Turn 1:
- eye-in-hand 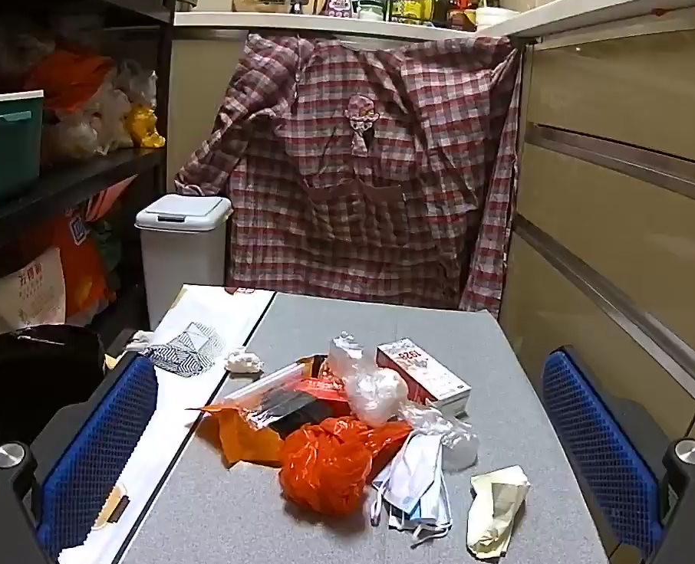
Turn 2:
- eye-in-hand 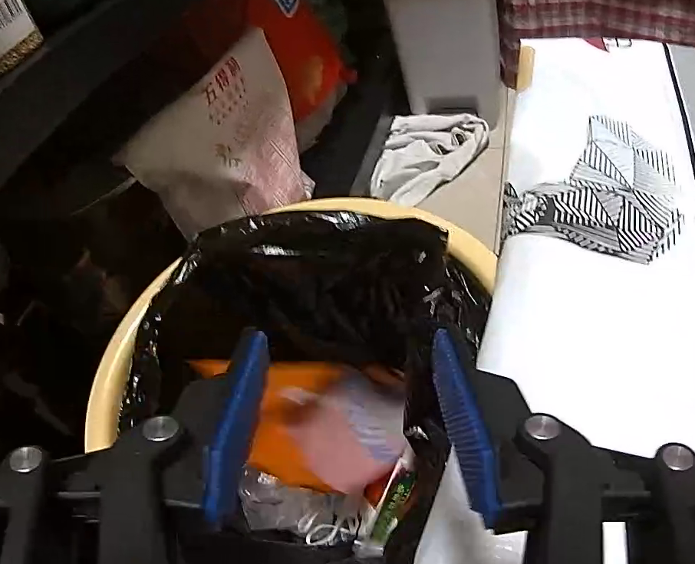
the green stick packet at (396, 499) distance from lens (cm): 38.4
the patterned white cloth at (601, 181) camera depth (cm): 24.0
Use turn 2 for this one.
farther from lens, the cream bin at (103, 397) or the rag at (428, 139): rag
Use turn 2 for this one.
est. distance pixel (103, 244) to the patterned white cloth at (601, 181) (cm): 42.5
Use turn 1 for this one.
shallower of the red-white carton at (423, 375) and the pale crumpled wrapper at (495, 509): pale crumpled wrapper
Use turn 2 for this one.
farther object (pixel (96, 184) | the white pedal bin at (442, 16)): white pedal bin at (442, 16)
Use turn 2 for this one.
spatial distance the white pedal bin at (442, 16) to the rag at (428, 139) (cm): 22.0
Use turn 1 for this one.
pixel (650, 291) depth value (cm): 45.8
